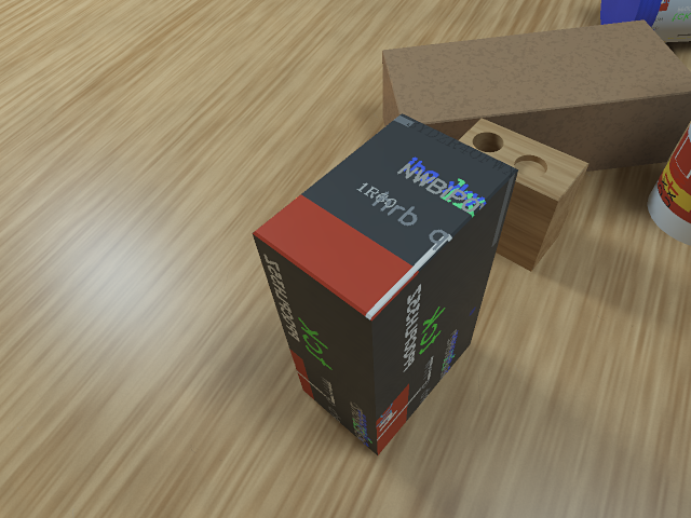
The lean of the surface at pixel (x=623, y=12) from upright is 0 deg.
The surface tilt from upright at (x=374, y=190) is 90 deg.
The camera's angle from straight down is 37 deg.
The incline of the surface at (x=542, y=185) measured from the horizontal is 1 deg.
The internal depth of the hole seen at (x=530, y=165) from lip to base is 4 millimetres.
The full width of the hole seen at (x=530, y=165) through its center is 16 millimetres.
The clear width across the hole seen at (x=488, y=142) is 16 millimetres.
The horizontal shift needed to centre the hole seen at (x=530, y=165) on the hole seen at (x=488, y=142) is 26 millimetres.
